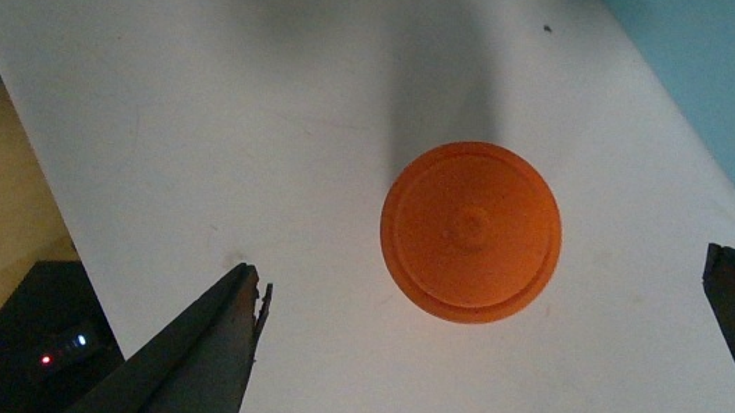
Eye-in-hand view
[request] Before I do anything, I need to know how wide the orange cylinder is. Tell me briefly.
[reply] Something like 43 millimetres.
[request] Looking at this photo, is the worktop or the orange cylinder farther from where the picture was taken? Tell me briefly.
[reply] That would be the worktop.
